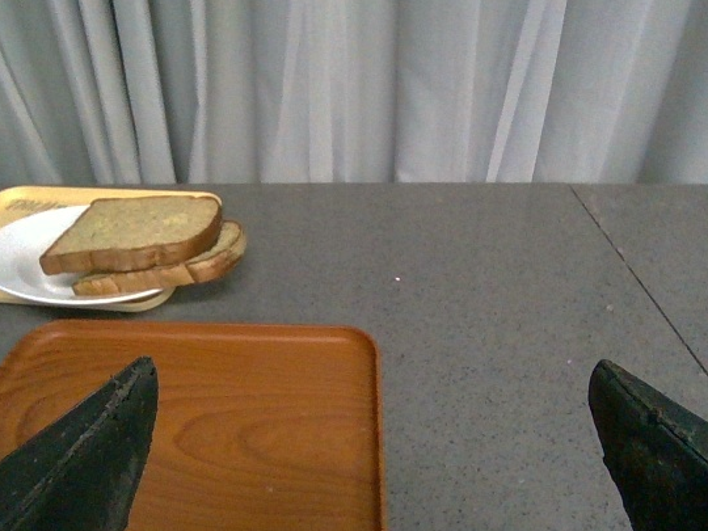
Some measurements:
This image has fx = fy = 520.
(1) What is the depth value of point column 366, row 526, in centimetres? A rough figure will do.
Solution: Approx. 31 centimetres
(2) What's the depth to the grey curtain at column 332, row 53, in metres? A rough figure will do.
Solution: Approx. 0.60 metres
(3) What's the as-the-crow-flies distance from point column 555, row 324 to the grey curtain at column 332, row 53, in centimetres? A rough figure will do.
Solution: Approx. 39 centimetres
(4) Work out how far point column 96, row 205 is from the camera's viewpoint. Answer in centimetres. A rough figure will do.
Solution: Approx. 52 centimetres
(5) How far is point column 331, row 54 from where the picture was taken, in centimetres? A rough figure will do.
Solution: Approx. 60 centimetres
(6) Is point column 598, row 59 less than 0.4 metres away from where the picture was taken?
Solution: No
